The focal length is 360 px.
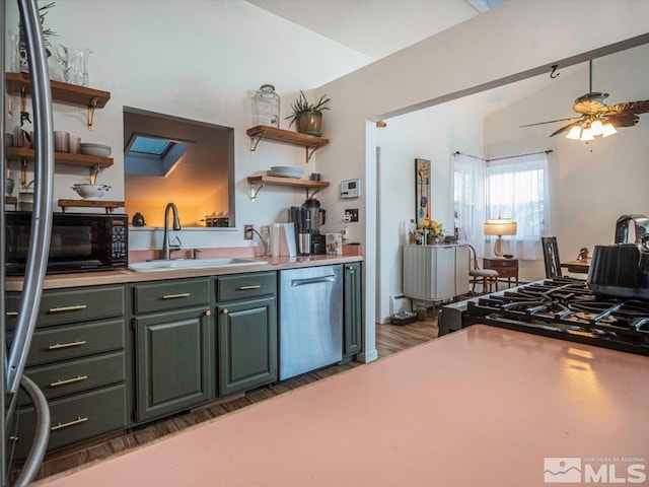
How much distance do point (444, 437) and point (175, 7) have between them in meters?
3.13

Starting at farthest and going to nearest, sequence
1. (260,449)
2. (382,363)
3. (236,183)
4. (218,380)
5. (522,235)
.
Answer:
1. (522,235)
2. (236,183)
3. (218,380)
4. (382,363)
5. (260,449)

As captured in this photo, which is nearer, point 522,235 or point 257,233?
point 257,233

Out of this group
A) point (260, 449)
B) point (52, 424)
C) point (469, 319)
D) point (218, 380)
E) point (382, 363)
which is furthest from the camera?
point (218, 380)

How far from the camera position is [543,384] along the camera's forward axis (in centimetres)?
62

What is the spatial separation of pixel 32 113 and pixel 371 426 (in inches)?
26.1

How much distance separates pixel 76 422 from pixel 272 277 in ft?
4.07

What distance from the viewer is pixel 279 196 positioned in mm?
3207

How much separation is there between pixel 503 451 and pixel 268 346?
6.79 ft

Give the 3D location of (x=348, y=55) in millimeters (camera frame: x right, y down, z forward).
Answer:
(245, -1935, 3705)

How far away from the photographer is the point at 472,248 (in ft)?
17.4

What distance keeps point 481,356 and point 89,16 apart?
2.85 meters

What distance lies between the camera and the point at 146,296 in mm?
1890

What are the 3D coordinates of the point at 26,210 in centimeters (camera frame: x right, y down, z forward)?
(-59, -6, 71)

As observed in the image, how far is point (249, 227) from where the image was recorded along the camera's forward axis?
301 cm

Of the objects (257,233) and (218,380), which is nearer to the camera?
(218,380)

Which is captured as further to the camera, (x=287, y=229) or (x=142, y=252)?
(x=287, y=229)

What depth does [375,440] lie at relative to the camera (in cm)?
47

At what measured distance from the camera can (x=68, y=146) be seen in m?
2.04

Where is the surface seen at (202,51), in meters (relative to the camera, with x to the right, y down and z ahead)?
(-0.92, -1.45, 2.73)

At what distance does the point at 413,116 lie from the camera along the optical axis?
15.3 ft

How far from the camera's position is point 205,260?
2680 millimetres

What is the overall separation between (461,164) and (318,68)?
3029 millimetres
